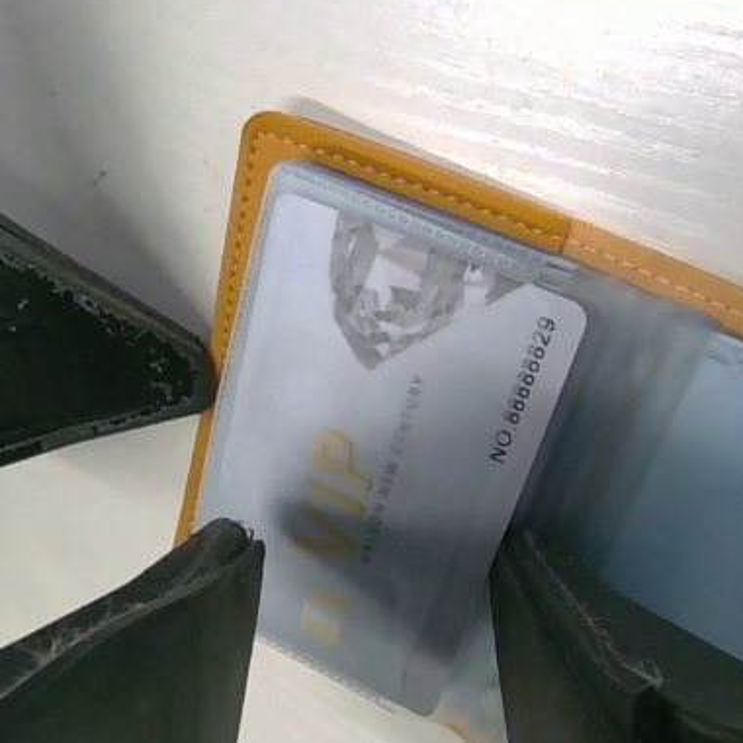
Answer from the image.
Query: The pale credit card seen at (399, 345) — how wide is it in reality? (Unit: m) Number only.
Result: 0.058
Query: What distance separates the pale credit card seen at (399, 345) from the camera? (Unit: m) Number only.
Result: 0.142
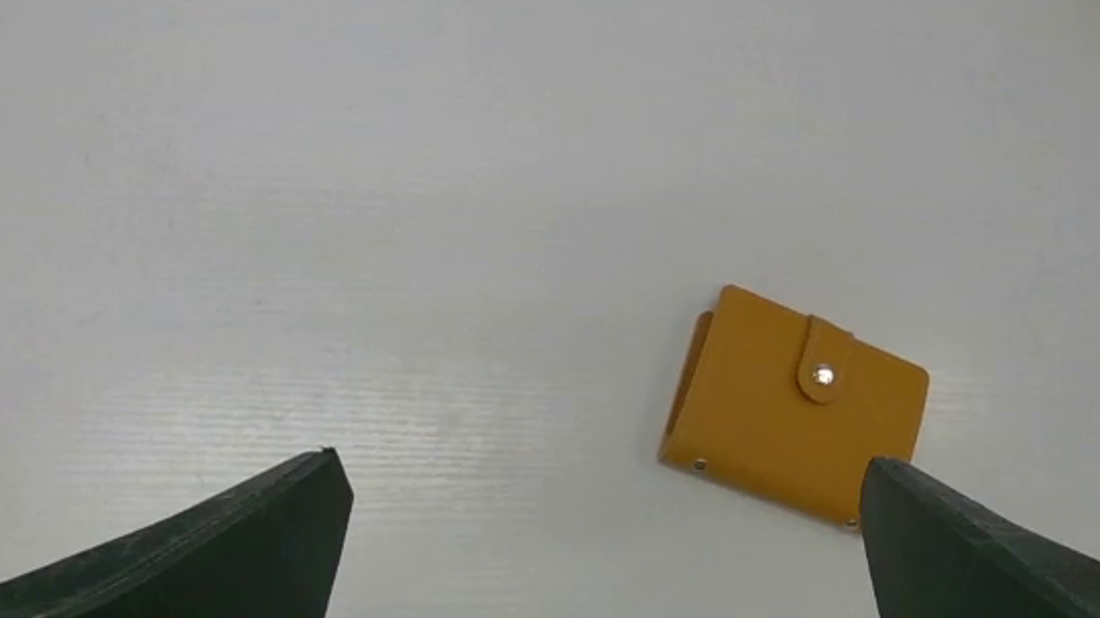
Query: The card holder seen at (798, 399) — how wide is it in reality? (Unit: m) Number only.
Result: 0.106
Query: What distance separates the card holder seen at (798, 399) from the camera? (Unit: m) Number only.
Result: 0.370
